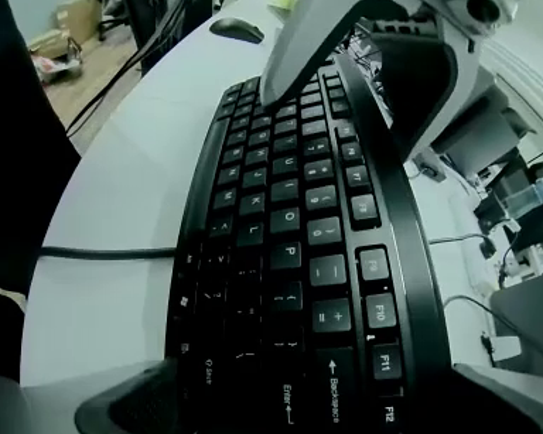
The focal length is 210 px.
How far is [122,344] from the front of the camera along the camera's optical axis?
0.369 feet

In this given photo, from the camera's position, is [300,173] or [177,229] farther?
[177,229]

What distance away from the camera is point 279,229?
123 mm

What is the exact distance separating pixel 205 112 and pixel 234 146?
0.469 ft

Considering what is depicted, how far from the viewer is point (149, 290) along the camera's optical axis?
0.455 ft

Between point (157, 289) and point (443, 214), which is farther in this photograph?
point (443, 214)

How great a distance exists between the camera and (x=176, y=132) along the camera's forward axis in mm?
238

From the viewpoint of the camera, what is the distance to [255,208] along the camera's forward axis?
13.6 cm

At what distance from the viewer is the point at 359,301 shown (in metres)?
0.091

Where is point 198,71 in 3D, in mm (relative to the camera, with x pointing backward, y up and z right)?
(-345, 252, -129)

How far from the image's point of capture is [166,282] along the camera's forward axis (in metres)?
0.146

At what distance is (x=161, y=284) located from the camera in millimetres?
144

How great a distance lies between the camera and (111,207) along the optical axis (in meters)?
0.165

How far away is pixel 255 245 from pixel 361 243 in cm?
6.0

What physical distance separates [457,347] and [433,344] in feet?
0.810

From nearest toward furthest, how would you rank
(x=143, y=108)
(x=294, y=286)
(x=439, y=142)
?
1. (x=294, y=286)
2. (x=143, y=108)
3. (x=439, y=142)

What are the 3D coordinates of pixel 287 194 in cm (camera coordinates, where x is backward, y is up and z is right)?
(-13.4, 1.4, 1.0)

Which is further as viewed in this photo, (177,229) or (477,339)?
(477,339)

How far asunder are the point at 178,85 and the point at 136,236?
255mm

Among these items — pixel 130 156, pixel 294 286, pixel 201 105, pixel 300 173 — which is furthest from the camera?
pixel 201 105

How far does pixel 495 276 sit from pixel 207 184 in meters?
0.535

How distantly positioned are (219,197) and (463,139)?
0.603 metres

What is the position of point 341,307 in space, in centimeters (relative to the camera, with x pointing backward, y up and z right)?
(-9.2, -4.3, 3.3)
